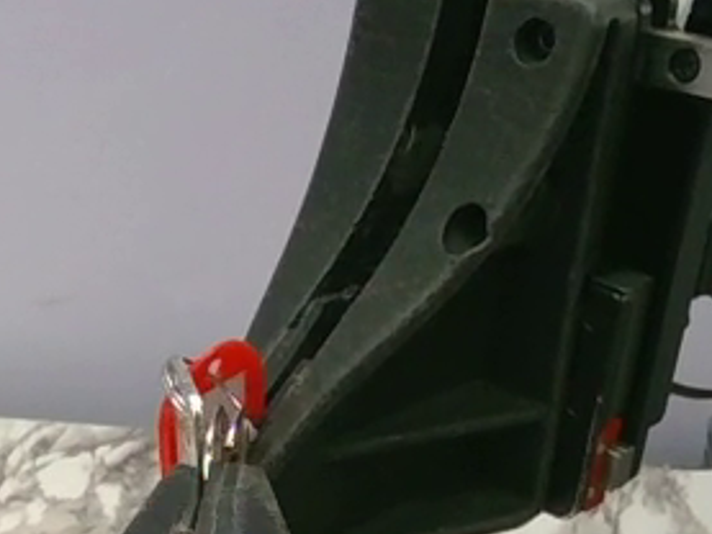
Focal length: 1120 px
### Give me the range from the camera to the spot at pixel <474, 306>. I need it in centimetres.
20.8 centimetres.

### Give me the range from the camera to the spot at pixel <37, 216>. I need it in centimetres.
81.4 centimetres.

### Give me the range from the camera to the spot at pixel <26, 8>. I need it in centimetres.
75.6 centimetres.

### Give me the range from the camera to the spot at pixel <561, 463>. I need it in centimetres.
21.9 centimetres.

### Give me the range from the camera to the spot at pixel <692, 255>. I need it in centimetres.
21.0 centimetres.

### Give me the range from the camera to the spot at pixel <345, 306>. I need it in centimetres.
19.9 centimetres.

